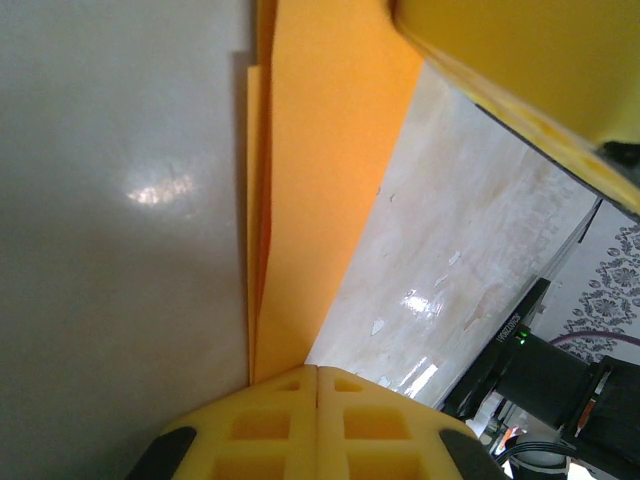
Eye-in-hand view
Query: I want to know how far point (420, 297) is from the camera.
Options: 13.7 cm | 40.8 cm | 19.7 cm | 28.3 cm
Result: 13.7 cm
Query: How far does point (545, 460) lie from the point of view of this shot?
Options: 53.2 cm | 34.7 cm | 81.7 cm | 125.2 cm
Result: 81.7 cm
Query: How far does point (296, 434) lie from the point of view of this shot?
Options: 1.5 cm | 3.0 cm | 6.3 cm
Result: 6.3 cm
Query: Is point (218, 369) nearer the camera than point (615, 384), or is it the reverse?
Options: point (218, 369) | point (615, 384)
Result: point (218, 369)
